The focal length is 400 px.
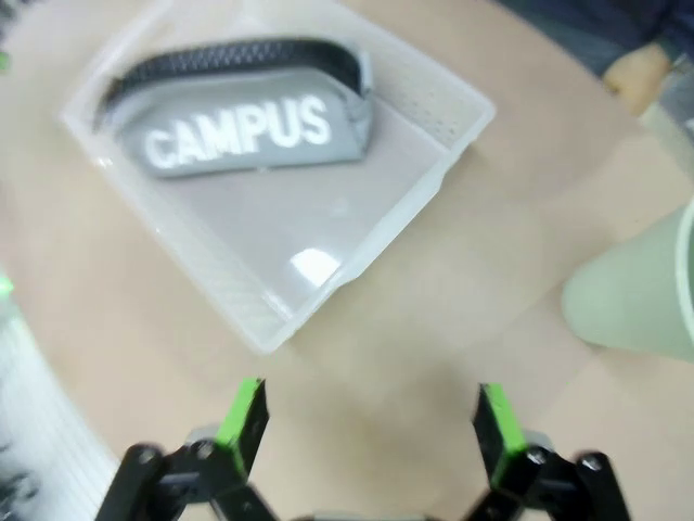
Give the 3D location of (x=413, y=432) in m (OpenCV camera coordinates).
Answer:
(0.051, 0.112, 0.260)

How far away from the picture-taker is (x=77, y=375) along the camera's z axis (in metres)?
0.295

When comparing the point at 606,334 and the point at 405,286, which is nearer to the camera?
the point at 606,334

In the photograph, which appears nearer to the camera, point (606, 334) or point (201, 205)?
point (606, 334)

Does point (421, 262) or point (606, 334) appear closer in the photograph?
point (606, 334)

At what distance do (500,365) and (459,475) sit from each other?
0.085 metres

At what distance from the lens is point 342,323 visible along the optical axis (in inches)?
10.92

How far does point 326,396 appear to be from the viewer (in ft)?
0.908

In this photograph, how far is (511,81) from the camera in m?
0.279

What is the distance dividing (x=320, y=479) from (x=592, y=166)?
316mm

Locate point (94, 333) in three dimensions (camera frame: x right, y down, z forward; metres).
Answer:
(-0.215, 0.053, 0.297)

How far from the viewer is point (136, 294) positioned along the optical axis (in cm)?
29.5

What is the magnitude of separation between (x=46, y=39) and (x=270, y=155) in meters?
0.452

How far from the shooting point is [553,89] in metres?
0.269

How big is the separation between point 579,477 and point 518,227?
0.702 ft

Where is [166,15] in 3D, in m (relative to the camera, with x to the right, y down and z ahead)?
(-0.150, -0.221, 0.266)

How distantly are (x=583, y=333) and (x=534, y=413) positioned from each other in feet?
0.212

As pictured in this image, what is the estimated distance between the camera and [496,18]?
0.289m

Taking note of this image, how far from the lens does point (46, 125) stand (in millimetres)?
342

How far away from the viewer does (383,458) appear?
0.264 m

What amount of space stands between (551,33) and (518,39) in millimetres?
35
